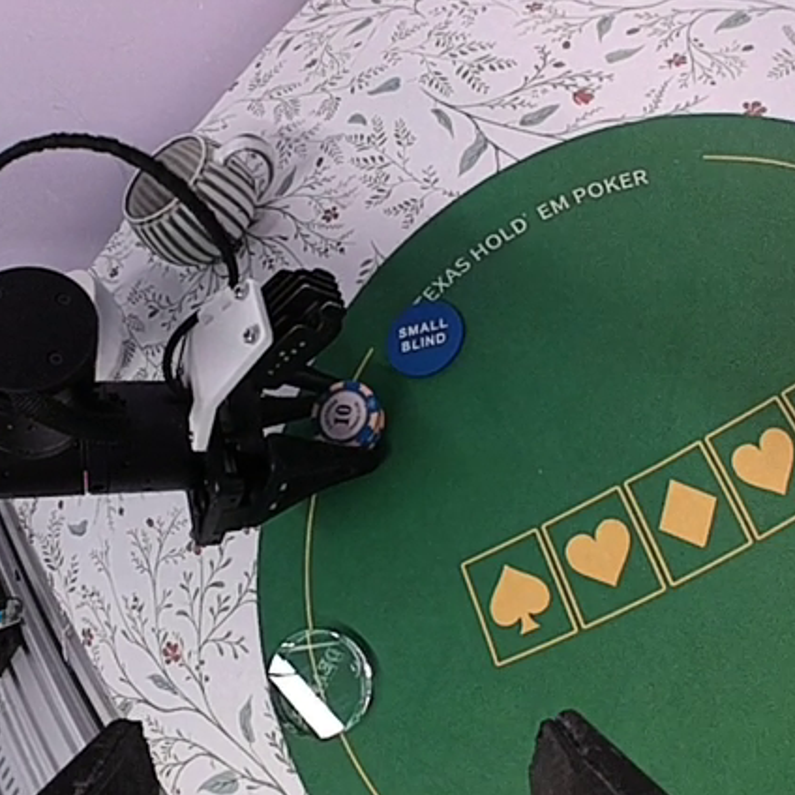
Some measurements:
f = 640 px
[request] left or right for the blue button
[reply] right
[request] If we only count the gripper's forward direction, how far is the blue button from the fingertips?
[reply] 28.9 cm
